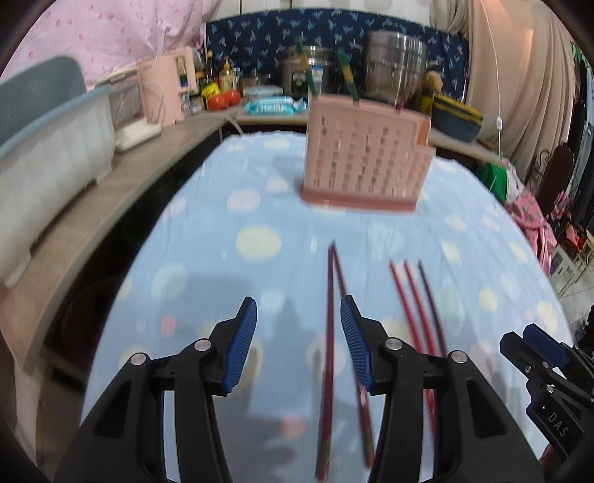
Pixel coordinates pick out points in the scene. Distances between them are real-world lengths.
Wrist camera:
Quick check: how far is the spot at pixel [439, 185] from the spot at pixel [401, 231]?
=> 22.6 centimetres
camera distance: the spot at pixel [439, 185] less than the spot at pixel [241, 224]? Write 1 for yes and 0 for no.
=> 0
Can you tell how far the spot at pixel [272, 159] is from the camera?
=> 42.3 centimetres
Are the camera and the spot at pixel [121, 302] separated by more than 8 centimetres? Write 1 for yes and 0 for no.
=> 1
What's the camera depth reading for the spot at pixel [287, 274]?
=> 23.7 centimetres
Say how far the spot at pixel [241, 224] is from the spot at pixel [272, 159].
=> 19.4 centimetres
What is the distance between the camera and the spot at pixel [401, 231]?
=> 29.1 centimetres
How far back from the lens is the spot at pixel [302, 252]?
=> 26.0 centimetres
